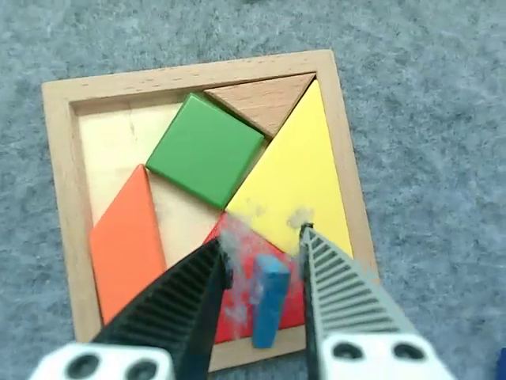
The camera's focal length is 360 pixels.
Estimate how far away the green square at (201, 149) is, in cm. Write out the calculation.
Real size ≈ 3.6 cm
Endpoints: (168, 128), (245, 176)
Apparent size = sqrt((245 - 168)^2 + (176 - 128)^2) = 91 px
Distance from the camera = focal length * real size / apparent size = 360 * 3.6 / 91 = 14.2 cm
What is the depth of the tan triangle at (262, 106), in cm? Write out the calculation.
Real size ≈ 2.3 cm
Endpoints: (259, 81), (267, 135)
Apparent size = sqrt((267 - 259)^2 + (135 - 81)^2) = 55 px
Distance from the camera = focal length * real size / apparent size = 360 * 2.3 / 55 = 15.1 cm
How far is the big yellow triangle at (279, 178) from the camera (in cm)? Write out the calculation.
Real size ≈ 4.1 cm
Endpoints: (241, 186), (335, 167)
Apparent size = sqrt((335 - 241)^2 + (186 - 167)^2) = 96 px
Distance from the camera = focal length * real size / apparent size = 360 * 4.1 / 96 = 15.4 cm
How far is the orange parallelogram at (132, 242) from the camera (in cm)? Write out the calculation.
Real size ≈ 2.6 cm
Endpoints: (91, 250), (160, 237)
Apparent size = sqrt((160 - 91)^2 + (250 - 237)^2) = 70 px
Distance from the camera = focal length * real size / apparent size = 360 * 2.6 / 70 = 13.4 cm
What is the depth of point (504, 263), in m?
0.163
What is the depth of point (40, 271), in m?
0.140
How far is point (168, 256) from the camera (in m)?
0.144
